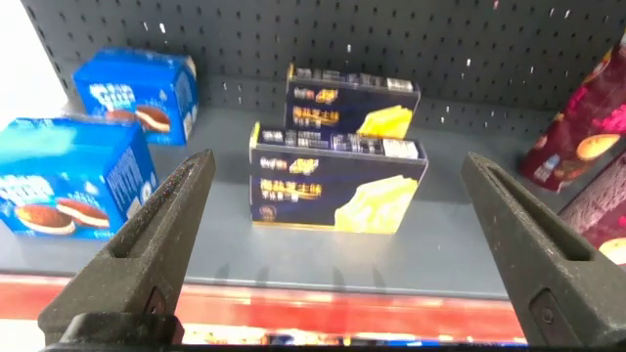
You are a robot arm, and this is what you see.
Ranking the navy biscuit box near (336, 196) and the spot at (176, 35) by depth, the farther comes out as the spot at (176, 35).
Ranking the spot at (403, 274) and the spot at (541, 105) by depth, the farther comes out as the spot at (541, 105).
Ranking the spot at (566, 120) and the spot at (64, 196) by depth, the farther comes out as the spot at (566, 120).
